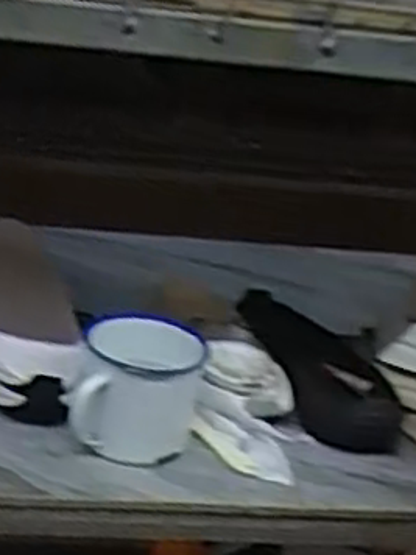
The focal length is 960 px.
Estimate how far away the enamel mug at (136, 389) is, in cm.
84.4
